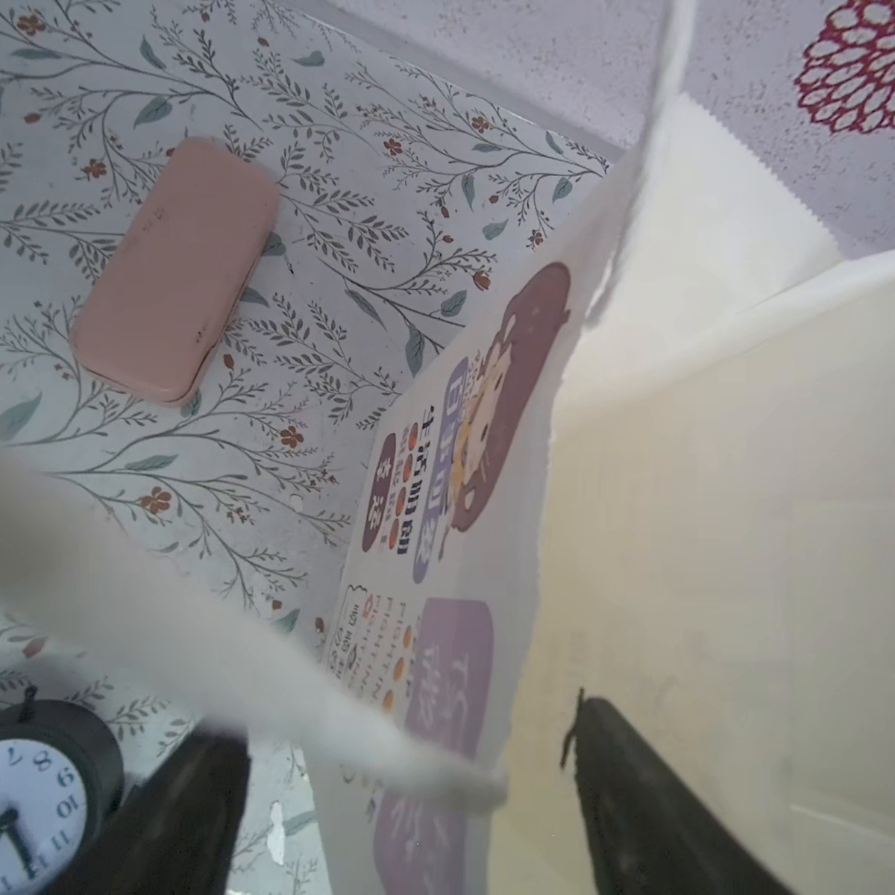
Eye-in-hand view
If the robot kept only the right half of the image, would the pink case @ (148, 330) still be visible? no
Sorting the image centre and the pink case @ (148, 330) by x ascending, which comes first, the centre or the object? the object
